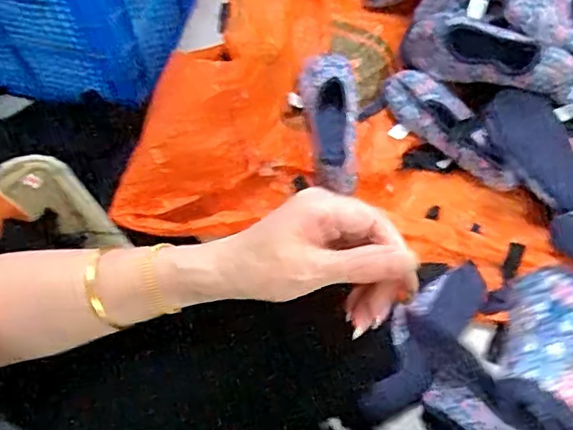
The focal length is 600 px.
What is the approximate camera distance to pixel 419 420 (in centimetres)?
83.8

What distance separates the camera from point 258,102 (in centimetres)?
89.9

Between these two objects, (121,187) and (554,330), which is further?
(121,187)

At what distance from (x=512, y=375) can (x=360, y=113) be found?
780 mm

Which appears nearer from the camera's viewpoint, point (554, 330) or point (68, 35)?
point (554, 330)

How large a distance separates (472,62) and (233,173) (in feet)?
1.323

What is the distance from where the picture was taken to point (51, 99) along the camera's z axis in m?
1.059

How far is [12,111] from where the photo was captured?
1061mm

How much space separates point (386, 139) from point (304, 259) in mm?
677

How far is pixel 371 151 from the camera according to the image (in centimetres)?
98.3

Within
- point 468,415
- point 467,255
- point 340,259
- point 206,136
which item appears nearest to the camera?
point 340,259

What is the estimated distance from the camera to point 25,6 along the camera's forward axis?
2.906ft

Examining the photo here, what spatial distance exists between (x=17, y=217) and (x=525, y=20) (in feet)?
2.439

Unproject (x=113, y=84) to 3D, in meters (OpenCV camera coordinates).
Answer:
(-0.292, -0.221, 1.019)

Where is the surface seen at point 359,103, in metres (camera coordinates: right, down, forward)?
(0.123, -0.186, 1.016)

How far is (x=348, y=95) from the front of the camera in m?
0.989

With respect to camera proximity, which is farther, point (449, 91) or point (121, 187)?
point (449, 91)

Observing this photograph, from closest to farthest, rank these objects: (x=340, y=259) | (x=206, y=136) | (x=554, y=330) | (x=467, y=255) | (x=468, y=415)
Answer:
(x=554, y=330) → (x=340, y=259) → (x=468, y=415) → (x=206, y=136) → (x=467, y=255)

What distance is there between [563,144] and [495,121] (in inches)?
4.19

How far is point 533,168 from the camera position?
3.055 ft

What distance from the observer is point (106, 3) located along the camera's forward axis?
0.855 metres

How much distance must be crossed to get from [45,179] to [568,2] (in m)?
0.760

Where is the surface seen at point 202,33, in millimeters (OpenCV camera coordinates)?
(-154, -334, 1111)
